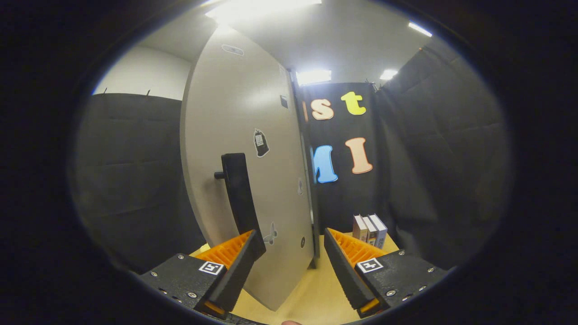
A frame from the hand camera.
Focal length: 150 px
Question: distance camera point (398, 107)
Use centimeters.
Answer: 67.9

Question: I need the actual distance from point (360, 164) to point (398, 107), not the on-screen one. Use centimeters.
Answer: 51.9

Question: From the camera's point of view, is point (409, 209) or point (186, 195) farther away?
Answer: point (186, 195)

Question: How far is point (333, 215) from me, looking through this camera in centimeters?
Answer: 90.6

